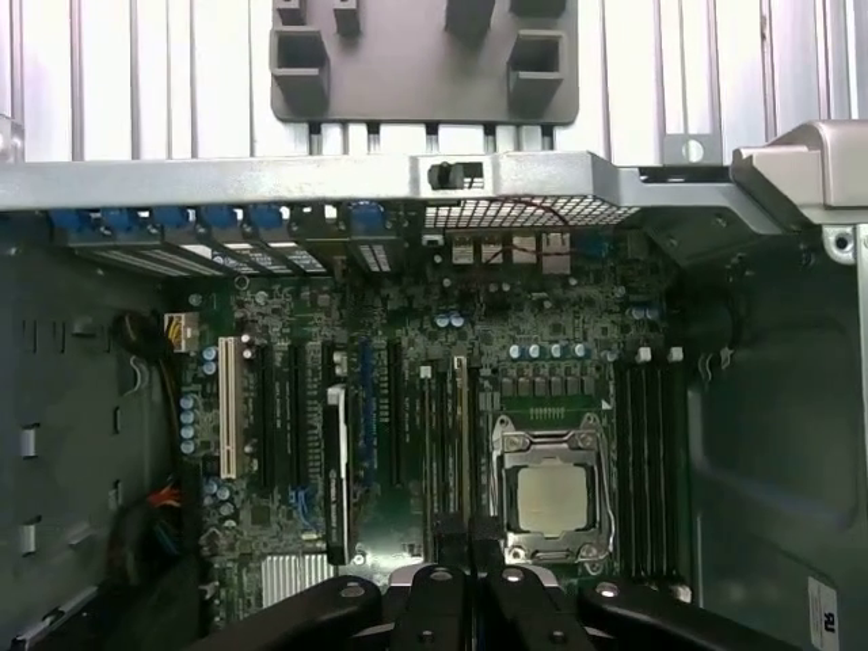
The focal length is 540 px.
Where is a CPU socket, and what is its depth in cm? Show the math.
Location: (549, 474)
Endpoints: (549, 430), (553, 561)
Size in the image = √((553 - 549)² + (561 - 430)²) = 131 px
Physical size ≈ 8.2 cm
Depth = focal length × physical size / size in the image = 540 × 8.2 / 131 = 33.8 cm
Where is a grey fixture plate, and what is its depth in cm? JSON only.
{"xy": [404, 71], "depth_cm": 36.1}
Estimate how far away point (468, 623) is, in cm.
9.9
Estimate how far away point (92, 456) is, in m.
0.258
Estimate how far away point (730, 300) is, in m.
0.295
